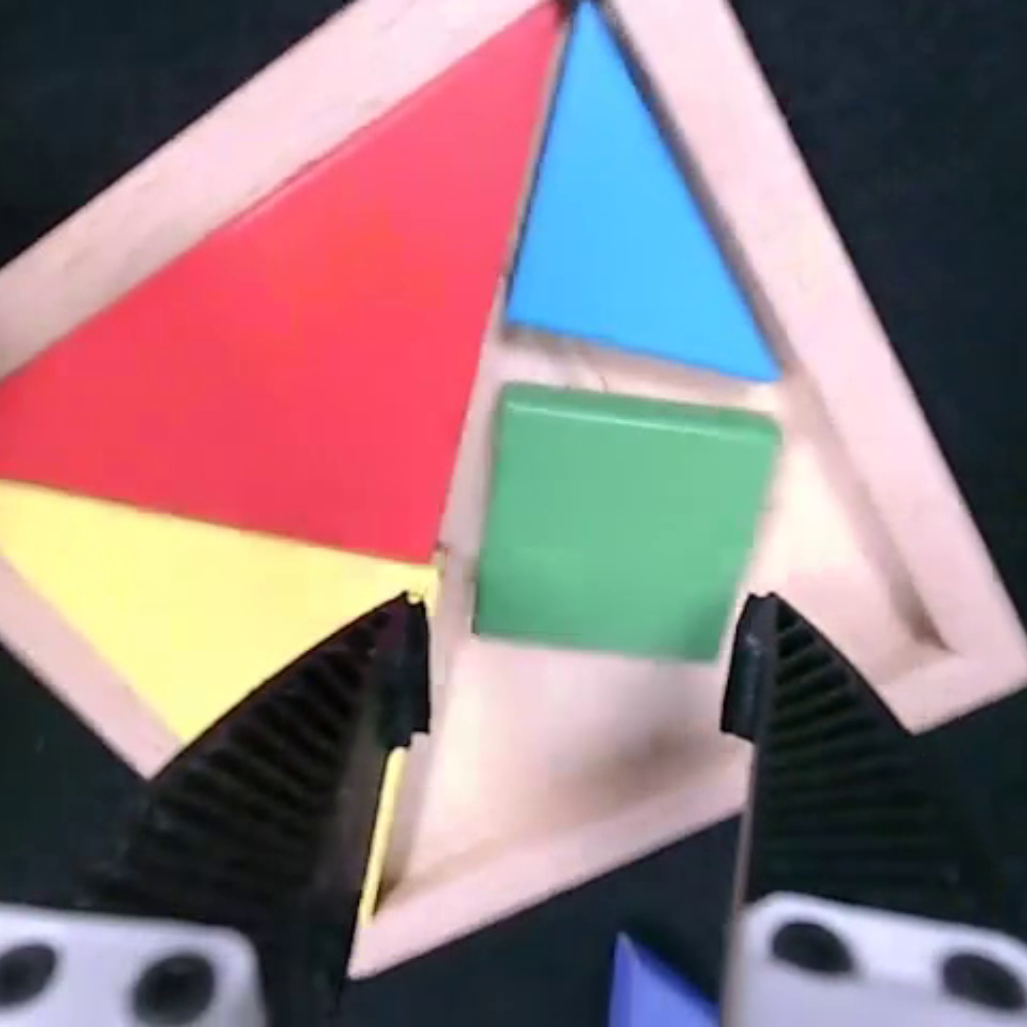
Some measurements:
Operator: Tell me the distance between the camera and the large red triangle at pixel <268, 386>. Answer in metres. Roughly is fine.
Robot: 0.13
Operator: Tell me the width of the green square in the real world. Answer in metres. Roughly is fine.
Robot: 0.04
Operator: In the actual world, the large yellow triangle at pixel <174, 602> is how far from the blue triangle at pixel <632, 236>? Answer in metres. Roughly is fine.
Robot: 0.08
